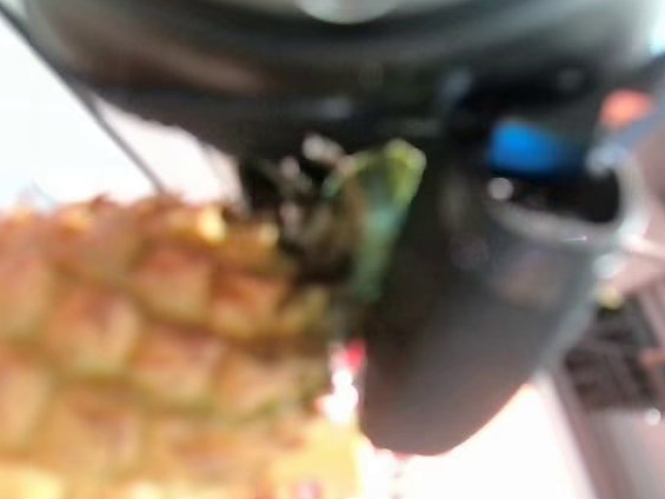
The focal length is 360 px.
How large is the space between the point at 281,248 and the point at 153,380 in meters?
0.036

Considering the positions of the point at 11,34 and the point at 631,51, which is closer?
the point at 631,51

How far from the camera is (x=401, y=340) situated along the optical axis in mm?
59

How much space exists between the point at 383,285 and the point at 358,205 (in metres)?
0.019

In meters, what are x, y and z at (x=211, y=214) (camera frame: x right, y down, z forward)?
(-0.027, -0.008, 0.080)

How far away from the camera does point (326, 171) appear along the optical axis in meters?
0.084

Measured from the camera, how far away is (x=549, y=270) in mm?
43

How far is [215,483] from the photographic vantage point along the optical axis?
0.237 feet

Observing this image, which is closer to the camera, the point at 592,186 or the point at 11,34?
the point at 592,186

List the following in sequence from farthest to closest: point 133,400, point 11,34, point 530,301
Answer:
point 11,34 → point 133,400 → point 530,301

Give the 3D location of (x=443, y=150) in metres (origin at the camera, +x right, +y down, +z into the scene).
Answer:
(0.017, -0.015, 0.054)

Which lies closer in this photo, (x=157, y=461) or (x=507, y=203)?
(x=507, y=203)

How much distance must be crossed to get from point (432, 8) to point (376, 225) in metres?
0.036

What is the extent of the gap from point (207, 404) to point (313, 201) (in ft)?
0.163

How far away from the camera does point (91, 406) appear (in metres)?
0.064

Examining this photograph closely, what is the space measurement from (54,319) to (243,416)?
3.7 centimetres

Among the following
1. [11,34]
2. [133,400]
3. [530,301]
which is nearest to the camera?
[530,301]

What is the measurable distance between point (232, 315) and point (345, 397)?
0.103 feet

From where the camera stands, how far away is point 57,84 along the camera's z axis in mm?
854

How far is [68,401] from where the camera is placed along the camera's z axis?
63 millimetres

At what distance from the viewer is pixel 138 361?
0.213 ft

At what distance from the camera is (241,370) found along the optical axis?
0.069m

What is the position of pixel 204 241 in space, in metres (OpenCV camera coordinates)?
(-0.026, -0.001, 0.075)
